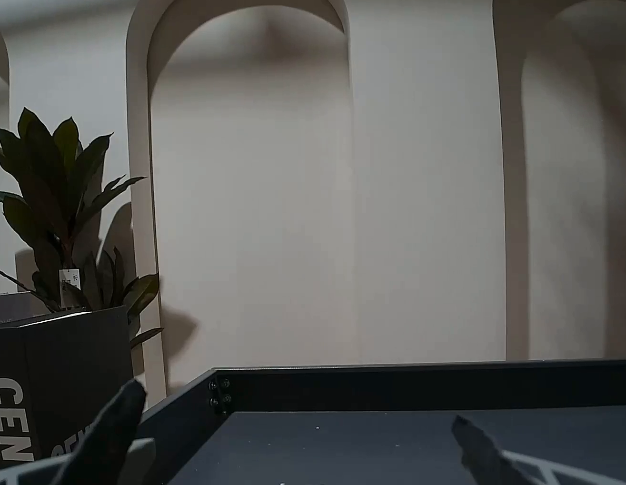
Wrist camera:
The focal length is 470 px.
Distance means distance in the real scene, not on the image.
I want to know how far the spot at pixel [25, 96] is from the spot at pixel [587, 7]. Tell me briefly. Looks like 219 cm.
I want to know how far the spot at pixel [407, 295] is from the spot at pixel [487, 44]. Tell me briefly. Looks like 89 cm.
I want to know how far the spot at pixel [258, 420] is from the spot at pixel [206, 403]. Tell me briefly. Looks like 6 cm.
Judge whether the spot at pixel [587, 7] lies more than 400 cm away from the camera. nope
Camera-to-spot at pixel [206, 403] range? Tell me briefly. I'd say 50 cm.
